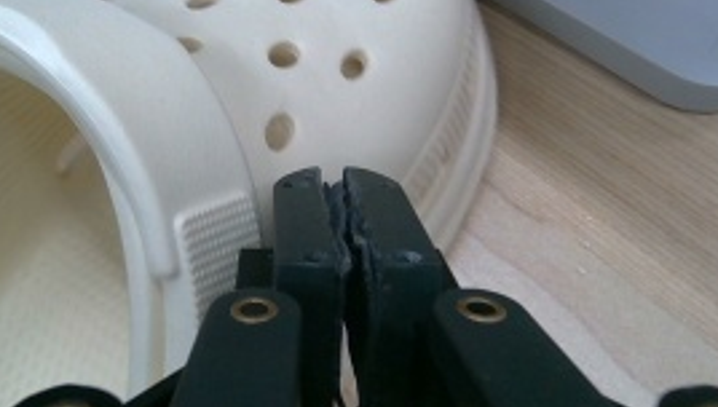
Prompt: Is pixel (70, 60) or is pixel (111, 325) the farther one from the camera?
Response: Pixel (111, 325)

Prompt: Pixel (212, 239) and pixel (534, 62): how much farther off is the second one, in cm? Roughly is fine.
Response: 11 cm

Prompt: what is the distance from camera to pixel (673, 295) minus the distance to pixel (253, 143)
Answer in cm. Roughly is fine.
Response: 6 cm

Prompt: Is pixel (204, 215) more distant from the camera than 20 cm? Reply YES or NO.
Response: NO

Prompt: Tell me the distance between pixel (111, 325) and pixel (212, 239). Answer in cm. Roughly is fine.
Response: 10 cm

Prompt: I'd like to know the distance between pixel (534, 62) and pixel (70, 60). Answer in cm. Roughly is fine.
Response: 16 cm

